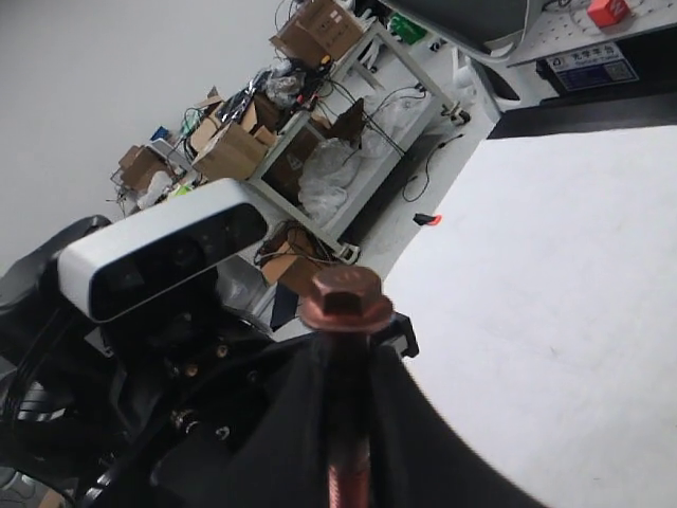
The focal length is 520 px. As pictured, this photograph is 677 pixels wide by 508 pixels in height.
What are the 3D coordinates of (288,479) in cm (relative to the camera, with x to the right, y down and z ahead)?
(-0.7, 3.4, 7.2)

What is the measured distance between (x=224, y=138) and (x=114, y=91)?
196.7 cm

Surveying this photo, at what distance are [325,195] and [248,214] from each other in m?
3.022

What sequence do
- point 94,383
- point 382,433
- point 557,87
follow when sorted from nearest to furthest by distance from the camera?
point 382,433 < point 94,383 < point 557,87

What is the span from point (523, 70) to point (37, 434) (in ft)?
2.830

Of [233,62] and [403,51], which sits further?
[233,62]

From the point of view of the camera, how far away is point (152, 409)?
0.706 feet

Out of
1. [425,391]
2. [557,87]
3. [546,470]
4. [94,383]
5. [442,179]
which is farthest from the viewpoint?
[442,179]

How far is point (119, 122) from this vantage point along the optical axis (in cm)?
417.2

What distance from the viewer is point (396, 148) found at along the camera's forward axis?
309.3 centimetres

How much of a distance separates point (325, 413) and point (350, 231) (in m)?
3.049

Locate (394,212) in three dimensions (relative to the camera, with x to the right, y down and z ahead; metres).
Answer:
(0.302, -0.109, 2.908)

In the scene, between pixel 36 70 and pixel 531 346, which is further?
pixel 36 70

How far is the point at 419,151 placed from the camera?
3.144 meters

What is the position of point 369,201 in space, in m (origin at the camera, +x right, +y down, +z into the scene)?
(0.184, -0.187, 3.228)

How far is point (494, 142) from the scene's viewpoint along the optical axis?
0.850 metres

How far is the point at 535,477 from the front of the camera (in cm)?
44.1

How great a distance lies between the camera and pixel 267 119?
116.81 inches

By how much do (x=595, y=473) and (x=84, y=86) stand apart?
4442mm

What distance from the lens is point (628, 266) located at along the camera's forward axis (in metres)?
0.511

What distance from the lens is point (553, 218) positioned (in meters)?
0.632

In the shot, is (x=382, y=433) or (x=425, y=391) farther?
(x=425, y=391)

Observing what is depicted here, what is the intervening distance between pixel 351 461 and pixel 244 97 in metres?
3.202
